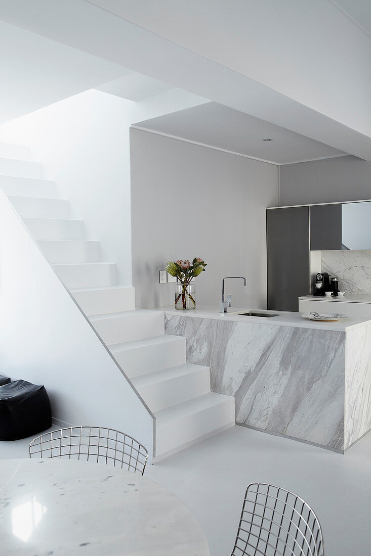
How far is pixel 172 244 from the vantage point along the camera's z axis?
496 cm

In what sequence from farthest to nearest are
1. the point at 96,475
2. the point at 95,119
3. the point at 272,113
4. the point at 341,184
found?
the point at 341,184, the point at 95,119, the point at 272,113, the point at 96,475

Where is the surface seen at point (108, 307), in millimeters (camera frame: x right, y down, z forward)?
(-703, 269, 4391)

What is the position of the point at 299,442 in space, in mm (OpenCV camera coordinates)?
(860, 1238, 3635)

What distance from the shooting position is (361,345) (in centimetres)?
363

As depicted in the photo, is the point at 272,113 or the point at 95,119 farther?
the point at 95,119

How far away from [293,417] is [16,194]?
3604mm

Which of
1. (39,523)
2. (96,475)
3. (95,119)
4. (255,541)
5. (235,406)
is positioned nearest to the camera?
(39,523)

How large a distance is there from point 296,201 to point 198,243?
177cm

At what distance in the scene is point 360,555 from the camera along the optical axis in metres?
2.27

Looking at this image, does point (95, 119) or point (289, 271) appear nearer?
point (95, 119)

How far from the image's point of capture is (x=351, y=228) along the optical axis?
5402 mm

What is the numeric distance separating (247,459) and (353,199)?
361 centimetres

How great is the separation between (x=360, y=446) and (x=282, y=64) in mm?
2705

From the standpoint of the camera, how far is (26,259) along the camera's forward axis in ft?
13.6

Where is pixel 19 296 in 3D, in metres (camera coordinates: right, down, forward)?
(-1.48, 0.17, 4.32)

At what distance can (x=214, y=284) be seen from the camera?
5461 mm

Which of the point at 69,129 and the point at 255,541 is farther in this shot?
the point at 69,129

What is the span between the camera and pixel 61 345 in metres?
3.94

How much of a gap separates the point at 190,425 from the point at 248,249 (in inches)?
113

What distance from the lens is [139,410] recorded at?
3.37 m

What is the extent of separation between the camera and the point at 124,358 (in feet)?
12.6

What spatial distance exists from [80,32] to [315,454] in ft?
9.88
